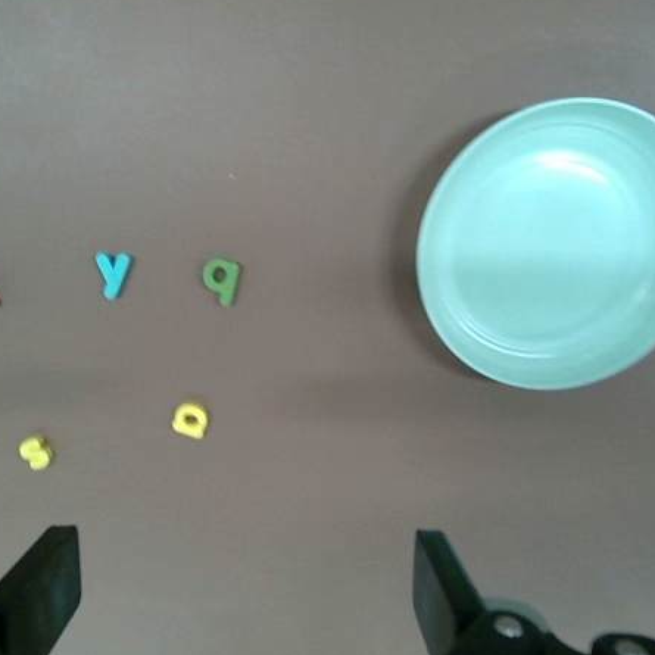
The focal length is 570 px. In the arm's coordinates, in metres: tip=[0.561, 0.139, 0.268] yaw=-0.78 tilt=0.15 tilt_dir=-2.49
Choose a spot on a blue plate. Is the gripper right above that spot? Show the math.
Blue plate: pixel (565, 243)
Where the gripper would land: (278, 317)
Offset right in the picture ≈ 0.206 m
Offset up in the picture ≈ 0.055 m
Picture right, in the arm's axes = (cos(yaw), sin(yaw)) = (cos(-0.78), sin(-0.78)) = (0.711, -0.703)
Picture up, in the arm's axes = (-sin(yaw), cos(yaw)) = (0.703, 0.711)
Move = offset right · picture right + offset up · picture up = 0.206 · (0.711, -0.703) + 0.055 · (0.703, 0.711) = (0.185, -0.106) m
Target = tip + move = (0.561, 0.139) + (0.185, -0.106) = (0.746, 0.033) m
Distance to move = √(0.185² + (-0.106)²) = 0.213 m
Lined up (within 0.02 m)? 0.213 ≥ 0.02, so no
